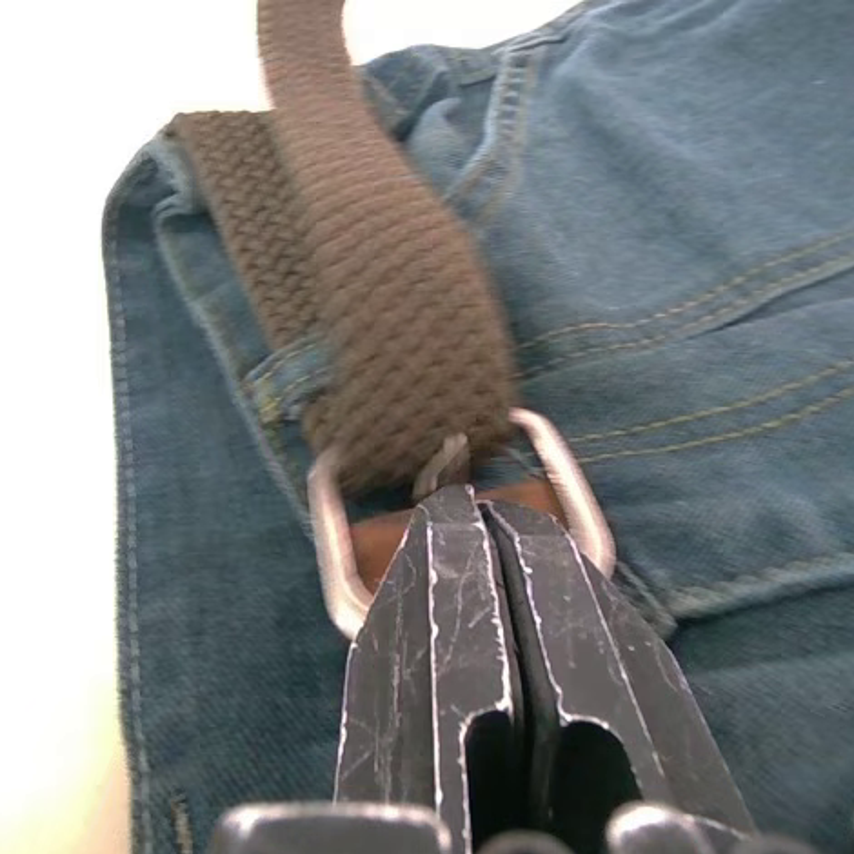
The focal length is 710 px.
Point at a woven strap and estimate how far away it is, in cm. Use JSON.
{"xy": [349, 253], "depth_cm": 12.7}
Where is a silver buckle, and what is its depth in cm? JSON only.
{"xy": [346, 595], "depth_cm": 9.9}
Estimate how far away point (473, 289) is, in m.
0.124
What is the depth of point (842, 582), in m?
0.108
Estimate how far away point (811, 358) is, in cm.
13.9
